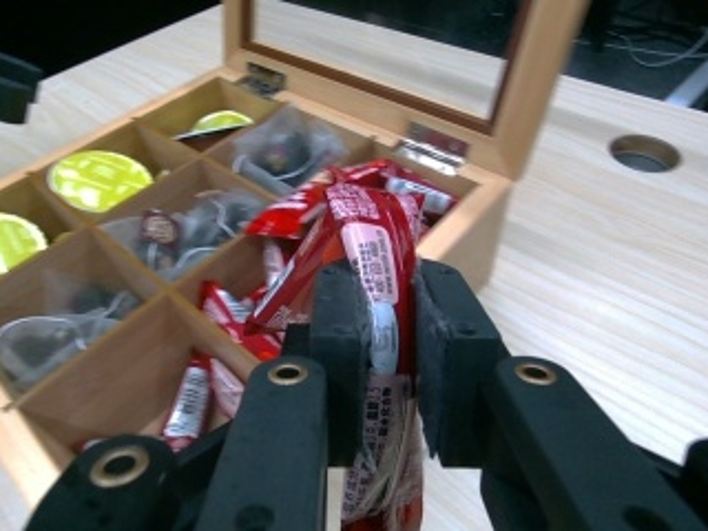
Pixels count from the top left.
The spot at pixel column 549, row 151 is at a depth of 376 mm.
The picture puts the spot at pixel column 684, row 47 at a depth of 1789 mm.
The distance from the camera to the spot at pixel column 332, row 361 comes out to 73 mm.
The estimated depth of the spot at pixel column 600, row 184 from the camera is 347 mm.
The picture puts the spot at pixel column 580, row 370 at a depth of 249 mm.
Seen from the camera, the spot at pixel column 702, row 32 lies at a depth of 1798 mm.
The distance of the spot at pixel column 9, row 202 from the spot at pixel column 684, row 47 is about 2216 mm.
